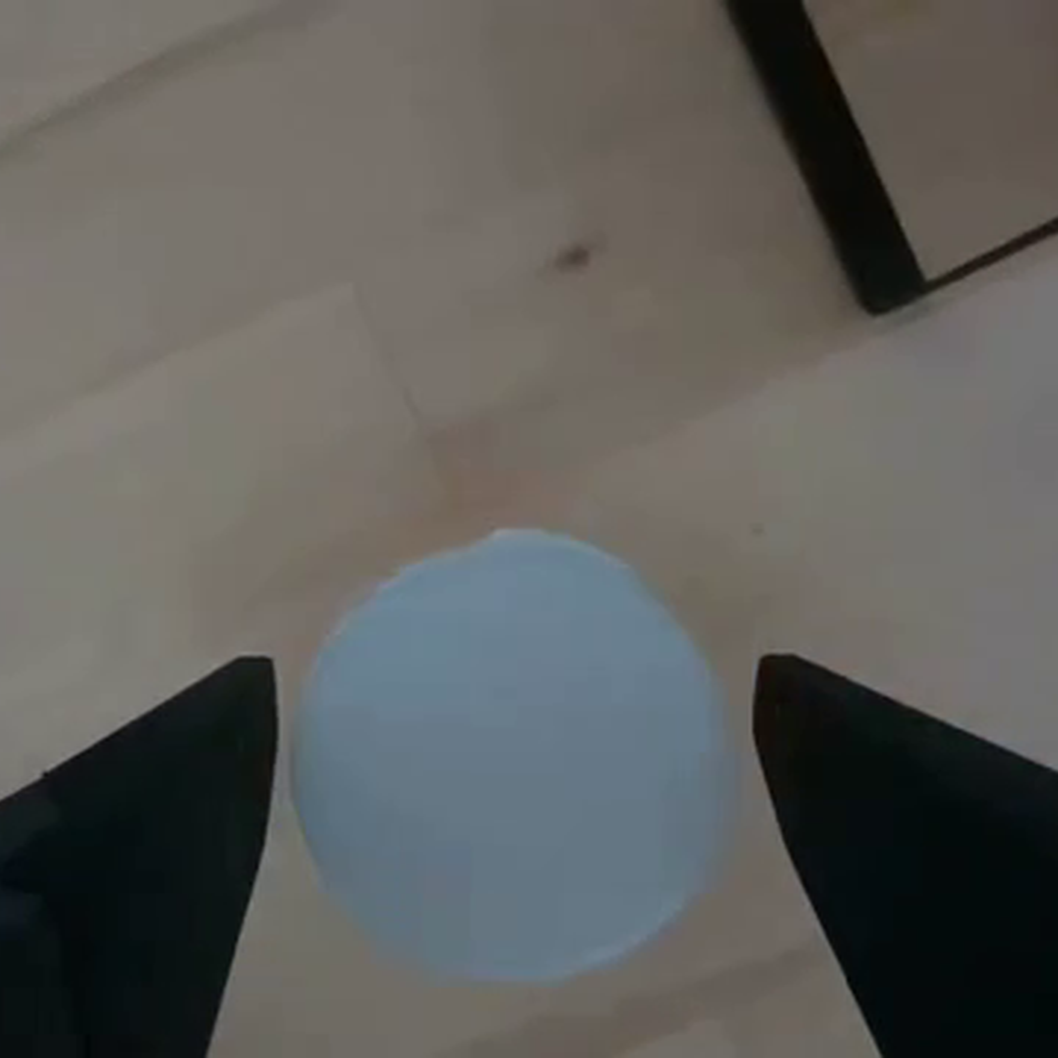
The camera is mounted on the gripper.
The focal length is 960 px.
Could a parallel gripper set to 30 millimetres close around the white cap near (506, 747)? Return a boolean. False
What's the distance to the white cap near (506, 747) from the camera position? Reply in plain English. Its depth is about 90 millimetres.
